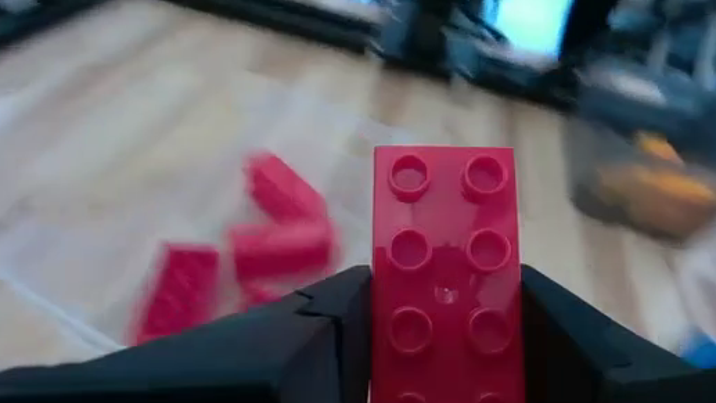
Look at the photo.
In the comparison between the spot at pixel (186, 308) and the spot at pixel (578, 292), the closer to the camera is the spot at pixel (186, 308).
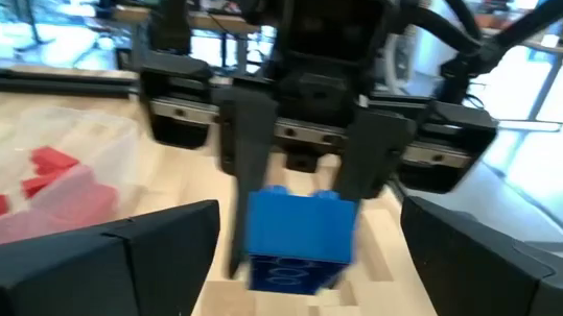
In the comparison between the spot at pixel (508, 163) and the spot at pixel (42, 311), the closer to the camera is the spot at pixel (42, 311).
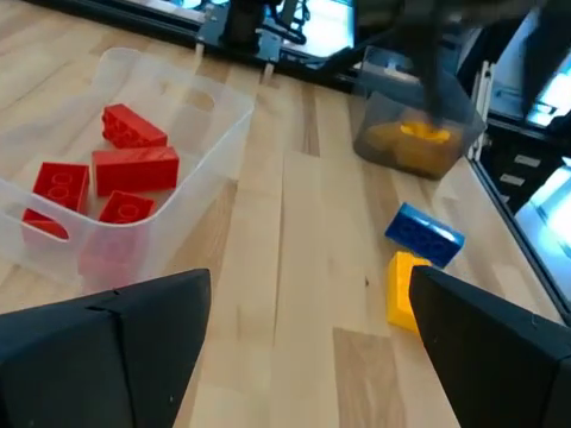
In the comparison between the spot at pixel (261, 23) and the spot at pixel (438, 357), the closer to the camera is the spot at pixel (438, 357).
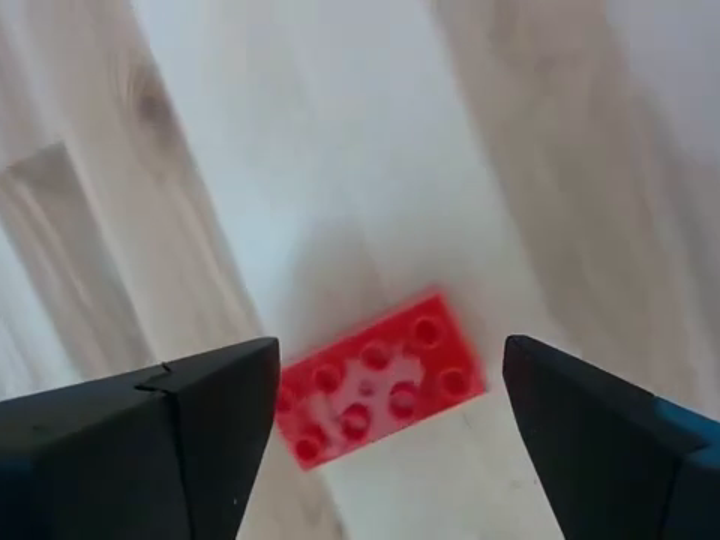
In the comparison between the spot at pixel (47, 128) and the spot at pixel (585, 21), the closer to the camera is the spot at pixel (585, 21).
